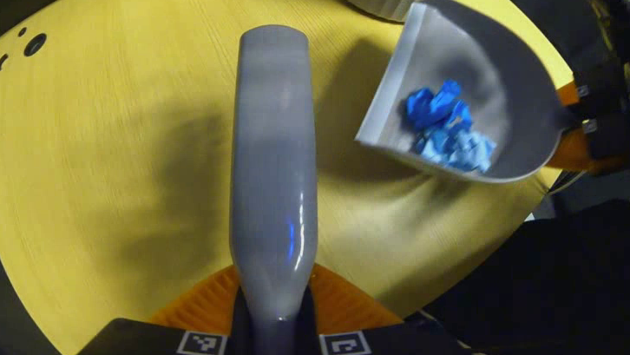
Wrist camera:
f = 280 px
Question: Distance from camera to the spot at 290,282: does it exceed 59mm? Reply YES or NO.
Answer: YES

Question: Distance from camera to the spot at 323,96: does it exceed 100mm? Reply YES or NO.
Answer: YES

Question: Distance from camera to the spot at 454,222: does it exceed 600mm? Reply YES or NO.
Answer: NO

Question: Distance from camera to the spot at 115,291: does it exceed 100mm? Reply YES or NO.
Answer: YES

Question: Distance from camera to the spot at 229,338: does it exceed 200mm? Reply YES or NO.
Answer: NO

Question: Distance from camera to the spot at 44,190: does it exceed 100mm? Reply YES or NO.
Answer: YES

